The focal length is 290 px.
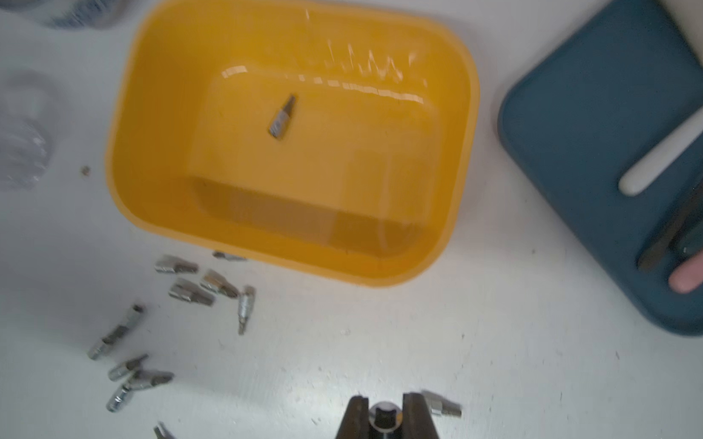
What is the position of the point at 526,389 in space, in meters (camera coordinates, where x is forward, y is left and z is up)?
(0.214, -0.138, -0.125)

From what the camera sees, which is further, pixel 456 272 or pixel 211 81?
pixel 211 81

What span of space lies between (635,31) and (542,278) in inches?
7.91

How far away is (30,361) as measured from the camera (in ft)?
0.847

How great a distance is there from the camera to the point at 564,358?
0.214 metres

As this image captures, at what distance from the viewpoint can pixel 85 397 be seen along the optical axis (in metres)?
0.249

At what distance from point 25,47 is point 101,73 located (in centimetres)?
8.6

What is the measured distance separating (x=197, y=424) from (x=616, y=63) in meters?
0.446

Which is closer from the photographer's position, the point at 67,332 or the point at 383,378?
the point at 383,378

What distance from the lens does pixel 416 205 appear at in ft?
0.775

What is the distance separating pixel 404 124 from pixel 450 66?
5.5cm

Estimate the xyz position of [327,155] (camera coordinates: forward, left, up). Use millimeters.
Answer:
(250, 20, 50)

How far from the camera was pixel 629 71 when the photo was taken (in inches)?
9.11

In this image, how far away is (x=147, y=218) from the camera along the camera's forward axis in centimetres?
21.8

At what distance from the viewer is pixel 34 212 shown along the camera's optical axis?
0.272 metres

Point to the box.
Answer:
(456,143)

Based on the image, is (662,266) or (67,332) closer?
(662,266)

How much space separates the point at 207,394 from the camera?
239 millimetres

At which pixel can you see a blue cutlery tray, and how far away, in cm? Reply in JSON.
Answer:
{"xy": [580, 130], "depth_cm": 23.1}
